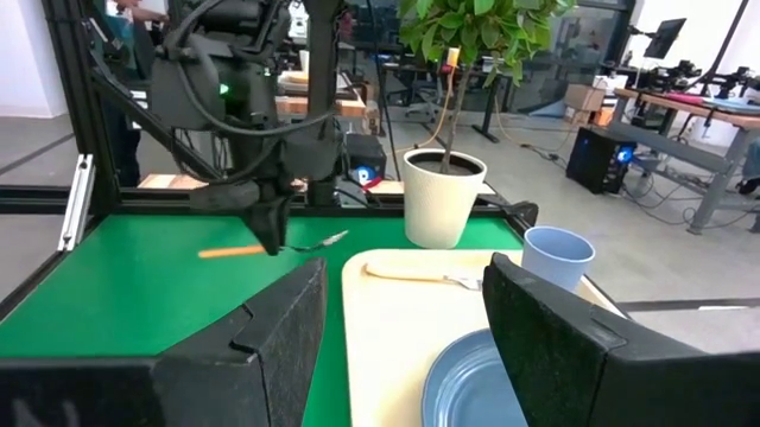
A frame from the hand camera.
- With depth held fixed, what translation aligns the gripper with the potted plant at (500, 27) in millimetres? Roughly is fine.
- Move 115 millimeters to the right and 97 millimeters up to align with the potted plant at (500, 27).
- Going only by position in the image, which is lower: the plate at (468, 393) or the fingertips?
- In the image, the plate at (468, 393) appears lower than the fingertips.
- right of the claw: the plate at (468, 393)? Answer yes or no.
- Yes.
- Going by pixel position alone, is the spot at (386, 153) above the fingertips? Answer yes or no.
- Yes.
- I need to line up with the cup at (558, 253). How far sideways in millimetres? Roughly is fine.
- Should be 213 millimeters to the right.
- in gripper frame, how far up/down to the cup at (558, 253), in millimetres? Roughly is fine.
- The up/down move of the end effector in its own frame that lines it up with the cup at (558, 253) is 165 millimeters down.
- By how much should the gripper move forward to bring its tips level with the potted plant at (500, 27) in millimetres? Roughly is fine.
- Approx. 357 millimeters.
